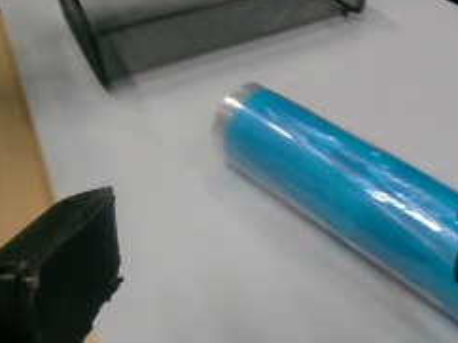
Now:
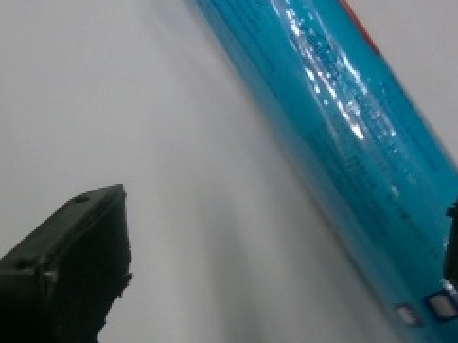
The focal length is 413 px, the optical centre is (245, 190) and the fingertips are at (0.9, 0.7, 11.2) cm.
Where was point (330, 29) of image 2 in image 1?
[348, 147]
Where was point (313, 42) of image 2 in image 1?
[340, 156]
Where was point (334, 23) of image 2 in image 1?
[349, 143]
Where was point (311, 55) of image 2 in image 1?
[342, 164]
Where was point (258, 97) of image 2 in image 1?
[312, 209]
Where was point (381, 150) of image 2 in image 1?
[418, 206]
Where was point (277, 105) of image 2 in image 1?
[329, 205]
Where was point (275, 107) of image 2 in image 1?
[328, 208]
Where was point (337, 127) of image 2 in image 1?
[380, 203]
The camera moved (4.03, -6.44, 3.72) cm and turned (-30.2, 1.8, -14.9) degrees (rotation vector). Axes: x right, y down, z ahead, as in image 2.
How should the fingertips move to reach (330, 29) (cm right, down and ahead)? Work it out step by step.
Same point in image 1: (348, 147)
Lens distortion: small
Corrected for the turn = (348, 147) rotated by (30.2, -1.8, 14.9) degrees = (395, -71)
Disparity in y = -71 - 29 = -100 px
Pixels from centre = -71 - 190 = -261 px
Depth = (focal length * move down - pixels from centre * move ahead) / disparity = (413 * (-6.44) - (-261) * 3.72) / (-100) = (-2659.72 - (-970.92)) / (-100) = -1688.8 / (-100) = 16.9 cm
Right of the camera = (x - centre x) * depth / focal length = (330 - 245) * 16.9 / 413 = 3.5 cm
Down from the camera = (y - centre y) * depth / focal length = (29 - 190) * 16.9 / 413 = -6.6 cm
Offset = (right, down, depth) - fingertips = (3.5, -6.6, 16.9) - (0.9, 0.7, 11.2) = (2.6, -7.3, 5.7) cm
If I closed now, would that point be between the fingertips? no
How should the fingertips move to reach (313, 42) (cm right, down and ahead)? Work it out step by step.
Same point in image 1: (340, 156)
Lens distortion: small
Corrected for the turn = (340, 156) rotated by (30.2, -1.8, 14.9) degrees = (382, -61)
Disparity in y = -61 - 42 = -103 px
Pixels from centre = -61 - 190 = -251 px
Depth = (focal length * move down - pixels from centre * move ahead) / disparity = (413 * (-6.44) - (-251) * 3.72) / (-103) = (-2659.72 - (-933.72)) / (-103) = -1726 / (-103) = 16.8 cm
Right of the camera = (x - centre x) * depth / focal length = (313 - 245) * 16.8 / 413 = 2.8 cm
Down from the camera = (y - centre y) * depth / focal length = (42 - 190) * 16.8 / 413 = -6.0 cm
Offset = (right, down, depth) - fingertips = (2.8, -6.0, 16.8) - (0.9, 0.7, 11.2) = (1.9, -6.7, 5.6) cm
If I closed now, would that point be between the fingertips? no
